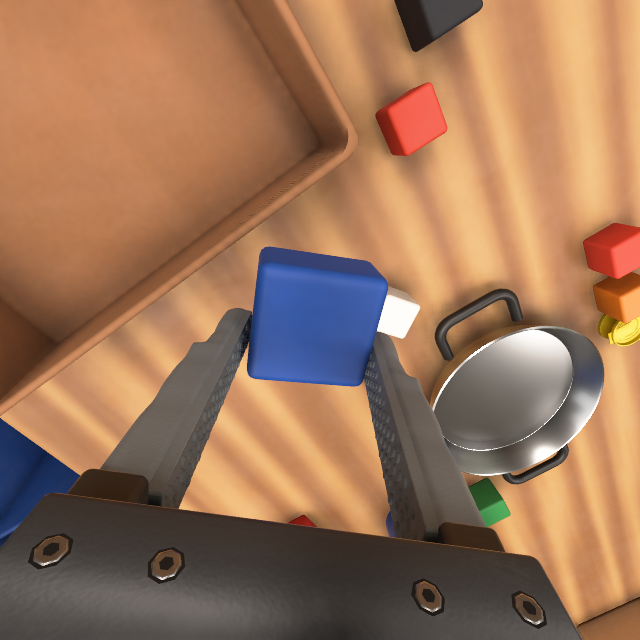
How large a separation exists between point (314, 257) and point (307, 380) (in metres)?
0.050

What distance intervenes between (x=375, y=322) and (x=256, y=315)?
46 millimetres

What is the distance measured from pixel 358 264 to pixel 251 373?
0.062 m

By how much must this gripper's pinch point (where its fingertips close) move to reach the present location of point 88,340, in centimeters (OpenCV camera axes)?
(-11.6, 0.3, 2.1)

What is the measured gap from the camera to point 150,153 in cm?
23.9

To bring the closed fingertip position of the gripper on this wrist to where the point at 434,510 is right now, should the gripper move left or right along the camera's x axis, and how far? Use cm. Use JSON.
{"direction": "right", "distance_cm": 3.1}

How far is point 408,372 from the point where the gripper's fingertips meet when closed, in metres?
0.210

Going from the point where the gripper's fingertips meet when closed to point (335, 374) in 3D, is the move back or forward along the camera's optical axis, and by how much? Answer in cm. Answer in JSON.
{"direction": "back", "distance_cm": 1.8}

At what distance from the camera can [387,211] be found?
11.13 inches

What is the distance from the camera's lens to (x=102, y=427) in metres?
0.328

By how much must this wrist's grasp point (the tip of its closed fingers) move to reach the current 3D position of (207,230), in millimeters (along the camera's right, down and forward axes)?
(-76, -73, 94)

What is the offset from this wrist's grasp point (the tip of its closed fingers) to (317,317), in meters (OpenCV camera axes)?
(0.005, -0.009, -0.031)

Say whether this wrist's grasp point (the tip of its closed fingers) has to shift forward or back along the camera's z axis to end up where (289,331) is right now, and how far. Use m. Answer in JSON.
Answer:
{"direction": "back", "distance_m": 0.030}

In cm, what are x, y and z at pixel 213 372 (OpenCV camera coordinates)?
(-3.3, 1.6, 11.2)

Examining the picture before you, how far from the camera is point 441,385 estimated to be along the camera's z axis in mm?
334

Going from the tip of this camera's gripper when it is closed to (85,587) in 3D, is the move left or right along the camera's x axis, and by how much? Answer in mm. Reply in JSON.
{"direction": "left", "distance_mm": 24}

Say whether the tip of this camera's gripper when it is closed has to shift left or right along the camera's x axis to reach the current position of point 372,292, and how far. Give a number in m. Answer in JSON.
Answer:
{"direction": "right", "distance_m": 0.025}

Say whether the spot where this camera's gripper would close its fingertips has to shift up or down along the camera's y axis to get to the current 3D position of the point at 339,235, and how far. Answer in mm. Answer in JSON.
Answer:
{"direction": "up", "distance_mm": 74}

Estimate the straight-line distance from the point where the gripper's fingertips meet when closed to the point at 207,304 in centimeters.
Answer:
15.3

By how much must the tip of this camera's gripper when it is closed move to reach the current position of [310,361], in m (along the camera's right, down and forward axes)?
(0.002, 0.009, -0.023)
